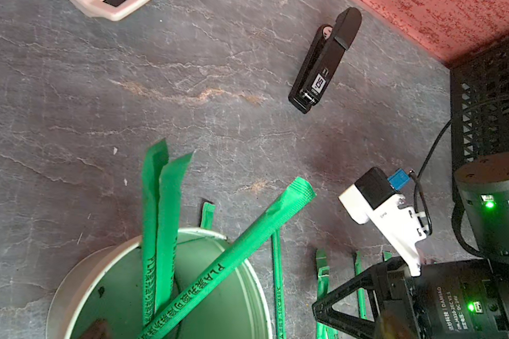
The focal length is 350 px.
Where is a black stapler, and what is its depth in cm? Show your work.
Position in the image: (335, 38)
Opposite edges: (295, 106), (351, 7)
Apparent span = √((351 − 295)² + (106 − 7)²) = 114 px
True span ≈ 14.9 cm
Depth = focal length × true span ÷ apparent span = 350 × 14.9 ÷ 114 = 45.7 cm
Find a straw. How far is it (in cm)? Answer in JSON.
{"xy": [297, 195], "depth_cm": 15.7}
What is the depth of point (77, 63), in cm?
32.9
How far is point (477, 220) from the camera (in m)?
0.256
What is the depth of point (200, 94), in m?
0.386
